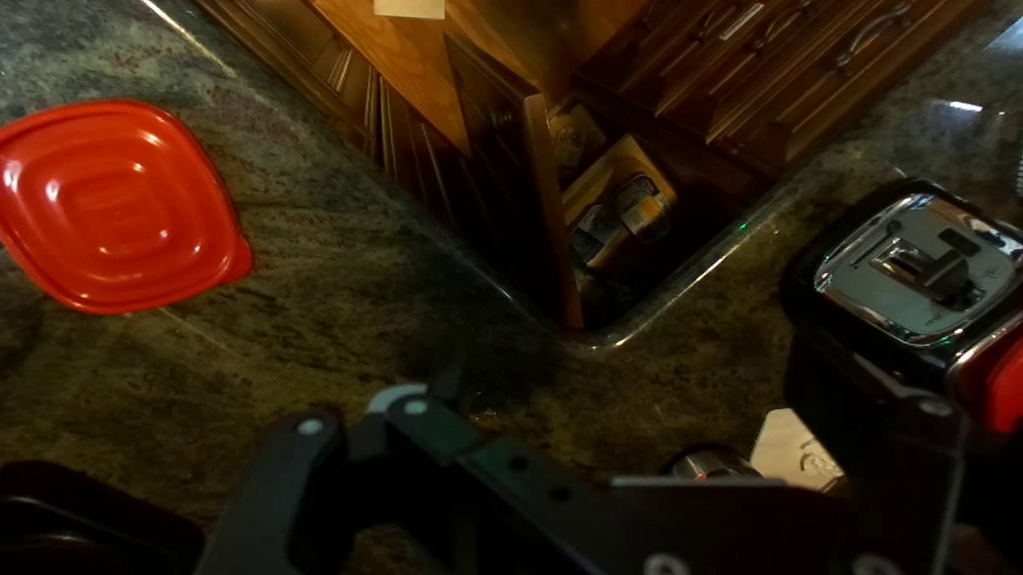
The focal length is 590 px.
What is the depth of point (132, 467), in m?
0.56
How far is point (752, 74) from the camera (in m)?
0.77
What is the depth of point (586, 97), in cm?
122.1
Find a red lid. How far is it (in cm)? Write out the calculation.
Position in the image: (120, 207)
Endpoints: (75, 103), (149, 309)
Span in the image = sqrt((149 - 75)^2 + (309 - 103)^2) = 219 px
Actual span ≈ 16.0 cm
Depth = focal length * actual span / span in the image = 590 * 16.0 / 219 = 43.1 cm
